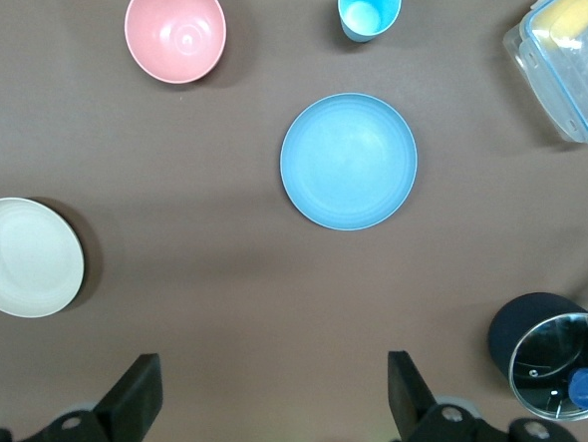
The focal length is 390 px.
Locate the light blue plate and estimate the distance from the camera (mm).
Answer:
(349, 160), 584 mm

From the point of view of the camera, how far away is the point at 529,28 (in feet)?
1.53

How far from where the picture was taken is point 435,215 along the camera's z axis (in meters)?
0.59

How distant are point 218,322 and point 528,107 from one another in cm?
58.8

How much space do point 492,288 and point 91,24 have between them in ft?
2.43

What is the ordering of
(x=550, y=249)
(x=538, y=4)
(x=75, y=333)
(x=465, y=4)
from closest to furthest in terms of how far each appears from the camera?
(x=538, y=4) → (x=465, y=4) → (x=550, y=249) → (x=75, y=333)

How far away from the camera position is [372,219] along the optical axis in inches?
23.42

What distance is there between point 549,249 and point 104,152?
0.72m

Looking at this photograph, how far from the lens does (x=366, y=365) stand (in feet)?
2.14

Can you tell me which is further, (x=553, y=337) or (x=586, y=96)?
(x=553, y=337)

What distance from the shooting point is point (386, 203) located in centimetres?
58.9

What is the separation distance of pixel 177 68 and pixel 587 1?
54.9 centimetres

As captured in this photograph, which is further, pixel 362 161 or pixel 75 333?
pixel 75 333

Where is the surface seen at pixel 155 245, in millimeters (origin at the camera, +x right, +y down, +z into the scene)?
(-225, 40, 633)

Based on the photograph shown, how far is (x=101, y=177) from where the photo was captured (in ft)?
2.02

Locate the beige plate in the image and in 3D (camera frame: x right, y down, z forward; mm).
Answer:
(20,257), at (-442, 60, 627)

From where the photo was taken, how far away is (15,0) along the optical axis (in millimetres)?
569

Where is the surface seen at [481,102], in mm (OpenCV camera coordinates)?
(276, -175, 557)

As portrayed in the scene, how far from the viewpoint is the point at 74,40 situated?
576 millimetres
